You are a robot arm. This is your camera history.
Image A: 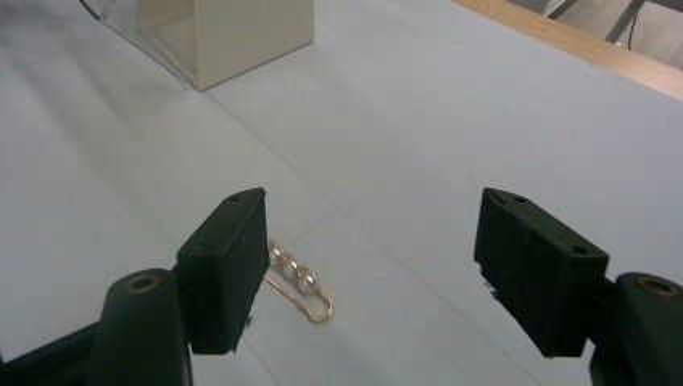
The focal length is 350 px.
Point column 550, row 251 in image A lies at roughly 7.1 cm from the camera.
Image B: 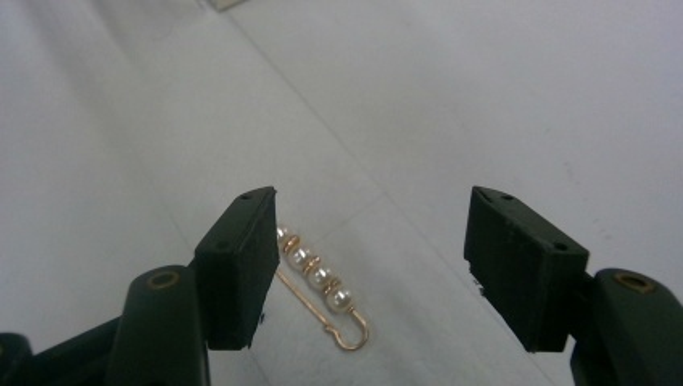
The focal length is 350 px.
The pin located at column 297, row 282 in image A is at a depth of 19.9 cm.
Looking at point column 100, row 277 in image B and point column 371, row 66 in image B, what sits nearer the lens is point column 100, row 277 in image B.
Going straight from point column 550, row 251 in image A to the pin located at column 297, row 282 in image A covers 14.9 cm.
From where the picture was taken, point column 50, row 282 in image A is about 19.5 cm away.
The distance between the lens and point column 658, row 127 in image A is 28.8 cm.
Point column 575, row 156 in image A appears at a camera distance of 26.7 cm.
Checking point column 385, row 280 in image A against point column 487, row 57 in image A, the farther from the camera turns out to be point column 487, row 57 in image A.
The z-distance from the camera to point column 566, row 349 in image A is 7.2 cm.
